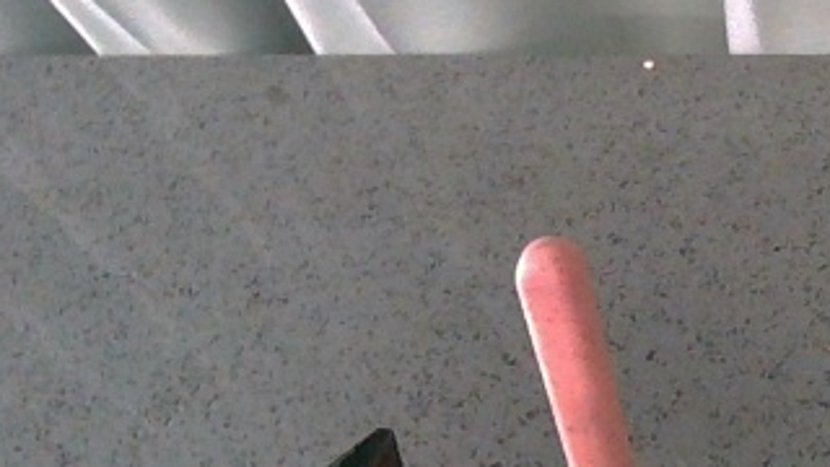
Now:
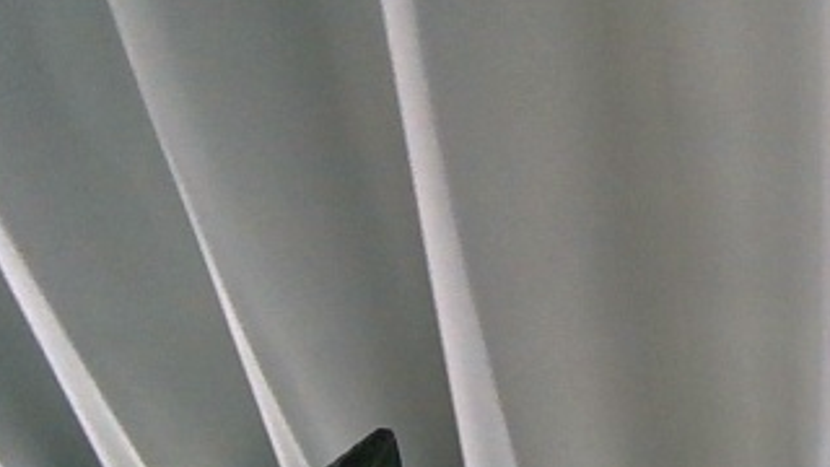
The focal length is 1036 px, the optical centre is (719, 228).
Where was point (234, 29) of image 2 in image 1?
out of view
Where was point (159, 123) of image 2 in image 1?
out of view
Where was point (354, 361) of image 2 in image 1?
out of view
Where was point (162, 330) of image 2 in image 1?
out of view
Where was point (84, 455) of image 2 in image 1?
out of view
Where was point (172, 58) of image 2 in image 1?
out of view
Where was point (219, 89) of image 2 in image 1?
out of view
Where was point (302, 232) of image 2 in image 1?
out of view
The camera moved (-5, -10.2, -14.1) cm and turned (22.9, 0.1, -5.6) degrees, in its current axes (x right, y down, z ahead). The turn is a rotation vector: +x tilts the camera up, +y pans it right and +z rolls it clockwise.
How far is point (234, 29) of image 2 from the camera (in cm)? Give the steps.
Match in image 1: out of view, so can't triangulate
Depth by eye ~ 46.1 cm
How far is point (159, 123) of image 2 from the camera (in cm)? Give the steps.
Match in image 1: out of view, so can't triangulate
Depth by eye ~ 46.9 cm
